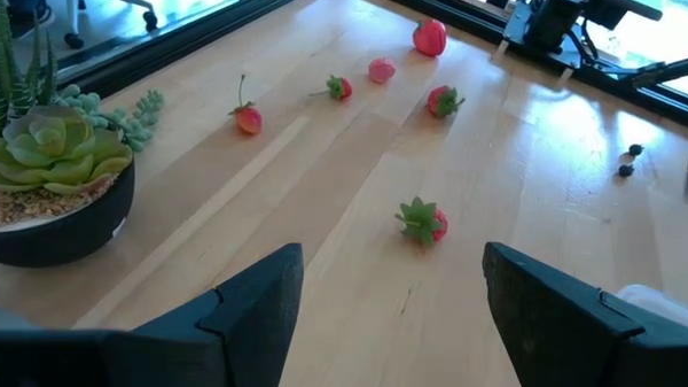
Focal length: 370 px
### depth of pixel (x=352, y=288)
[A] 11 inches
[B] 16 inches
A

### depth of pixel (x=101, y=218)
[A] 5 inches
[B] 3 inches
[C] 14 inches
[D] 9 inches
D

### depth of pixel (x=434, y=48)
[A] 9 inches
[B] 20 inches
B

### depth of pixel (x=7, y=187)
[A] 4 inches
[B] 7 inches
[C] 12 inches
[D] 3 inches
B

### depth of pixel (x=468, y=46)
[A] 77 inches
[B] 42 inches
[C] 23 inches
C

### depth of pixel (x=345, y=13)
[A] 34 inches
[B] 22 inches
B

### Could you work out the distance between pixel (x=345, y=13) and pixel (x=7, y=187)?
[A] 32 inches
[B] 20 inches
B

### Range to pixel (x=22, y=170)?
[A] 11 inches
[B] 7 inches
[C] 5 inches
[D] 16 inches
B

